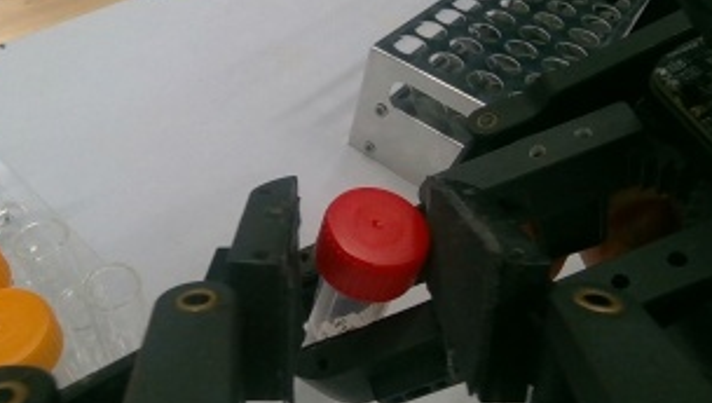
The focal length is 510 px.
Please compute the straight-line distance between point column 158, row 3 and point column 272, row 282. Measure in cm. Round it. Number only.
40
i need the depth for point column 172, row 258
Measure in cm. Round it. Number only.
25
Between point column 411, row 354 and point column 584, row 167, what's the distance (cm)? Round it. Number only.
6
Where along the depth axis is point column 624, row 64, counting from the camera (cm)? Round it. Number only.
12
Measure how far point column 624, row 64 and point column 94, row 179 are from each other. Measure in cm. Round it. Number only.
26
